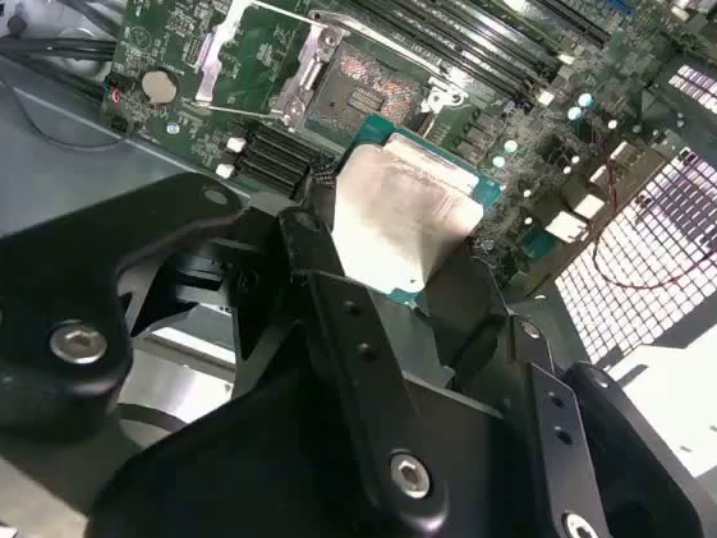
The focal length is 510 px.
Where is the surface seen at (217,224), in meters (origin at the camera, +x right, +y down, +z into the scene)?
(-0.027, -0.009, 0.097)

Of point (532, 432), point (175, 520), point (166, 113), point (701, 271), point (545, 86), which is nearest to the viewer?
point (175, 520)

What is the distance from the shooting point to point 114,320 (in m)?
0.07

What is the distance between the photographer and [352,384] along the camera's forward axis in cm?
7.2

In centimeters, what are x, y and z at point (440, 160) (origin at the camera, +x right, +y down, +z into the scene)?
(2.3, -3.0, 14.0)

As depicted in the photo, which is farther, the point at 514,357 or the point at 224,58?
the point at 224,58

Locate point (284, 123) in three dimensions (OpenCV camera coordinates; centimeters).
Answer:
(-4.6, -9.0, 31.1)

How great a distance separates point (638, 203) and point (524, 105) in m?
0.09

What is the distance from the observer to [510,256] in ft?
1.20

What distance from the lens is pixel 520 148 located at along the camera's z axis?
0.32 meters

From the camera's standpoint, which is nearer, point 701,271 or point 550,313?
point 701,271

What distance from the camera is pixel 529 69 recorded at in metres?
0.29

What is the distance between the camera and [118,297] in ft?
0.23

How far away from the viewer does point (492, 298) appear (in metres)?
0.13

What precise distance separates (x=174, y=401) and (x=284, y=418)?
0.35 metres

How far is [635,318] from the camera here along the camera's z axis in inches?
10.43

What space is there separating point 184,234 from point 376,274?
0.242 ft

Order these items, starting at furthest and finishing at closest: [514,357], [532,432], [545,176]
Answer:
1. [545,176]
2. [514,357]
3. [532,432]

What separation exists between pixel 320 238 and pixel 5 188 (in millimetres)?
208

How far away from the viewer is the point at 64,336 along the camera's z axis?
0.203ft

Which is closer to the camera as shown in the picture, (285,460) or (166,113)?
(285,460)

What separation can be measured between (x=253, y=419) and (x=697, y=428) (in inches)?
21.81

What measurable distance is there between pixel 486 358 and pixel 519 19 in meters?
0.23
